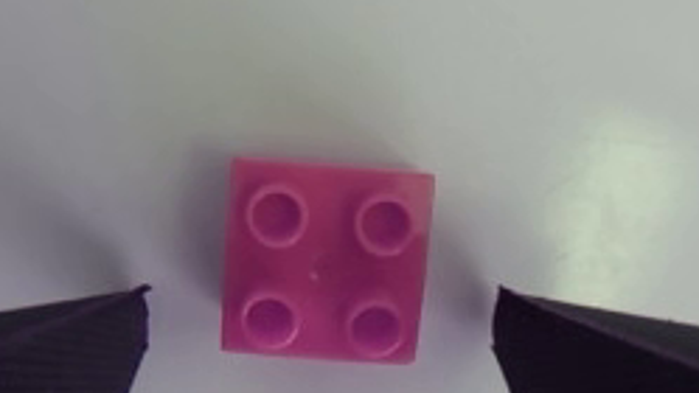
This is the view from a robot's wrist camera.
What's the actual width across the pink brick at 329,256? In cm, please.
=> 3.1 cm
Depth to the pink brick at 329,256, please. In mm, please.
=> 97 mm
